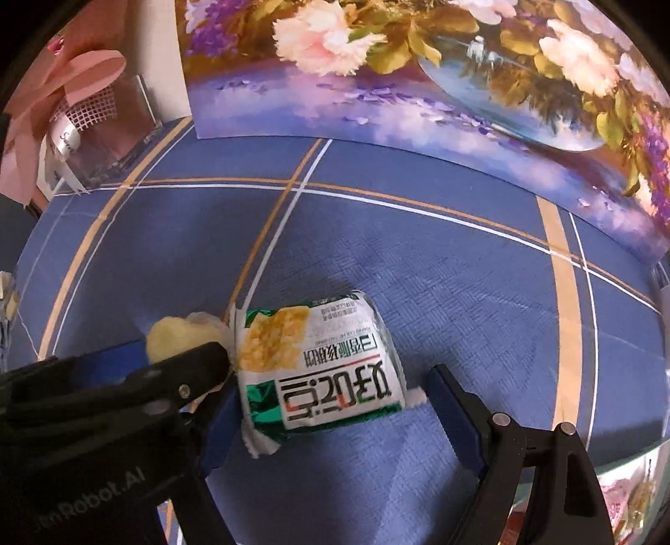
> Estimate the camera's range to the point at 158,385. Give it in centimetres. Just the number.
6.2
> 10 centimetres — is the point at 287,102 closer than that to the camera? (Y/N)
N
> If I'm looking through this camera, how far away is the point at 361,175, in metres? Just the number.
0.175
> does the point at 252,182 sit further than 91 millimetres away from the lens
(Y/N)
Y
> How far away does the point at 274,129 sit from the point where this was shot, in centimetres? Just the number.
19.9
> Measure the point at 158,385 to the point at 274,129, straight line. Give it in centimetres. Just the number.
22.9
